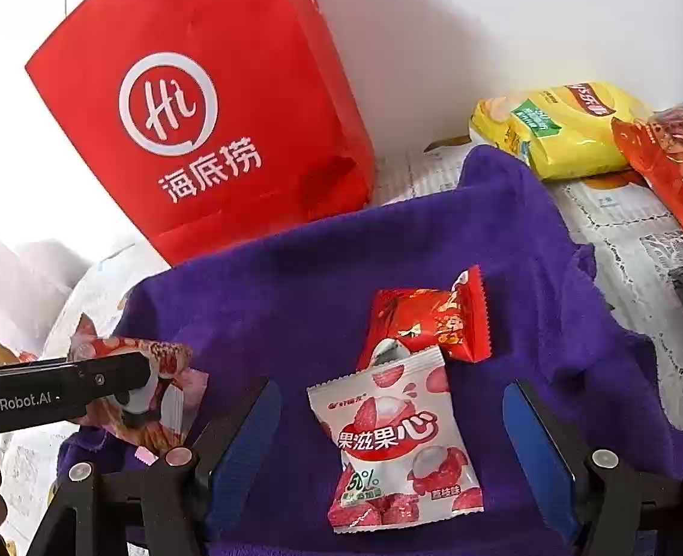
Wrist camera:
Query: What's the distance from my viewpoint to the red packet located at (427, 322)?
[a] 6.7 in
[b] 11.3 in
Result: a
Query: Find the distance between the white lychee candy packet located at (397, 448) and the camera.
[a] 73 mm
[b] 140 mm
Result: b
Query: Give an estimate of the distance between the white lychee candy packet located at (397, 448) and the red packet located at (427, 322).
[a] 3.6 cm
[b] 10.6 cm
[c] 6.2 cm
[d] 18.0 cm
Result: c
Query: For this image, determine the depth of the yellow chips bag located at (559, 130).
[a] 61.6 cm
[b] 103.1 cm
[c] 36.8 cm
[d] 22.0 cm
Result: d
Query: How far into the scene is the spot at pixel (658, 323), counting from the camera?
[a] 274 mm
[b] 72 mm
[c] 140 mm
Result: c
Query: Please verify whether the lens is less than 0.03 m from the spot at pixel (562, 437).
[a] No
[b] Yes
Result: a
